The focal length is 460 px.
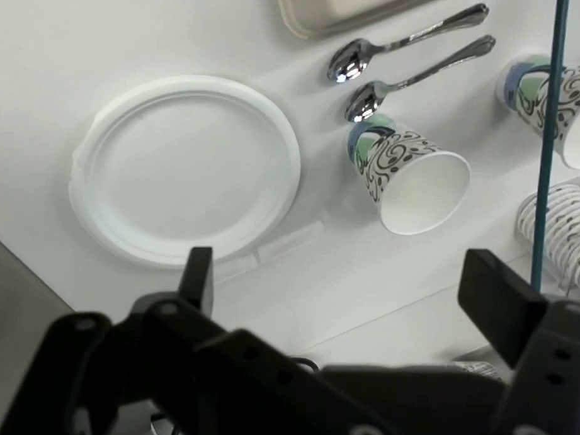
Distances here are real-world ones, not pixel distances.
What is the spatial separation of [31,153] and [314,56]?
0.888 feet

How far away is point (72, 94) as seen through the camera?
0.377m

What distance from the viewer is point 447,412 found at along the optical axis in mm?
87

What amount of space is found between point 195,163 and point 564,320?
15.01 inches

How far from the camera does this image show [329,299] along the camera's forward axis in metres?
0.660

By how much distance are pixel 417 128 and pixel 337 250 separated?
18.0cm

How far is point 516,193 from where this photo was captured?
0.643 metres

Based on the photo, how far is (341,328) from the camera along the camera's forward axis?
714 millimetres

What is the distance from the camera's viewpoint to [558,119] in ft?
1.423

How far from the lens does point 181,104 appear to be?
1.353 feet

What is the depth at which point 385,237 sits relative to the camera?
61.2cm

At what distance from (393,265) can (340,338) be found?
0.153 metres

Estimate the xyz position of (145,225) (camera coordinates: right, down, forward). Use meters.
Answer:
(-0.155, 0.008, 0.481)

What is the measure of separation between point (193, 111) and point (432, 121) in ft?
0.865

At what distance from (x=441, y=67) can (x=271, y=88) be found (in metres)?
0.178

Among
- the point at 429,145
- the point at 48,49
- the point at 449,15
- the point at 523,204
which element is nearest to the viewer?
the point at 48,49

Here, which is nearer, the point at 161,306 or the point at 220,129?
the point at 161,306

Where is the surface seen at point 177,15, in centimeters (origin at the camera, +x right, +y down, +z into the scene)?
(-9.1, -16.3, 36.7)

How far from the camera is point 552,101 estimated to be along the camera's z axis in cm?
41.2

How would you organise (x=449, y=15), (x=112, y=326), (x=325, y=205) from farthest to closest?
(x=325, y=205) → (x=449, y=15) → (x=112, y=326)

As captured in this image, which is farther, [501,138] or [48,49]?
[501,138]

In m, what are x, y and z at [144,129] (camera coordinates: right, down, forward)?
(-0.134, -0.081, 0.415)

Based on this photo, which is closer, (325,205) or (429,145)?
(429,145)
